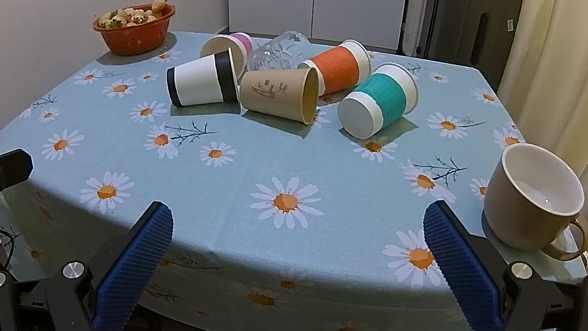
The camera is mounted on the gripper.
Estimate the camera's range to the beige mug at pixel column 513, row 200. Reply in plain English. -> About 21.0cm.
How wide should I open the fingers to get around the teal-banded cup at pixel column 386, row 96? Reply in plain English. -> 5.8cm
How far off is the teal-banded cup at pixel column 386, row 96 from the beige mug at pixel column 513, row 200? Reply in plain English. -> It comes to 18.9cm.
From this vantage point, how far off is the teal-banded cup at pixel column 386, row 96? Reply in plain English. -> I'd say 35.5cm.
